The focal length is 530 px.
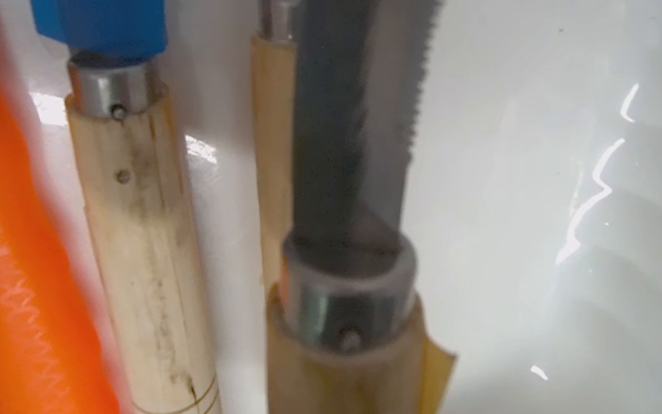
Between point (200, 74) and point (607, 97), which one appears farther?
point (607, 97)

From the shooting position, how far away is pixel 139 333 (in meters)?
0.127

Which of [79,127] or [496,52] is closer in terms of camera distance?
[79,127]

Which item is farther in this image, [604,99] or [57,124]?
[604,99]

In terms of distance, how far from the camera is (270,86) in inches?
4.38

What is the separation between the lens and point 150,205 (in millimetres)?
113

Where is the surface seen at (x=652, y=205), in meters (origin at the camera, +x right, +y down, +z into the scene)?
(0.099, -0.002, 0.168)

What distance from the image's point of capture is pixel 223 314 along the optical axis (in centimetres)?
15.9

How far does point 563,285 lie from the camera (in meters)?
0.196

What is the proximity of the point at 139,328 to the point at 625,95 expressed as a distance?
0.485 feet

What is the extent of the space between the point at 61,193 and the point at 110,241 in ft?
0.065

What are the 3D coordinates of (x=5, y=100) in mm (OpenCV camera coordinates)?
(-70, -21, 108)

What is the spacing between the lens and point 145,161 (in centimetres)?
10.9

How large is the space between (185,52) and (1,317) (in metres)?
0.073

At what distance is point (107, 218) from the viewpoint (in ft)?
0.369

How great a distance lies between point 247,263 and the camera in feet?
0.495

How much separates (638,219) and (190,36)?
0.146 meters
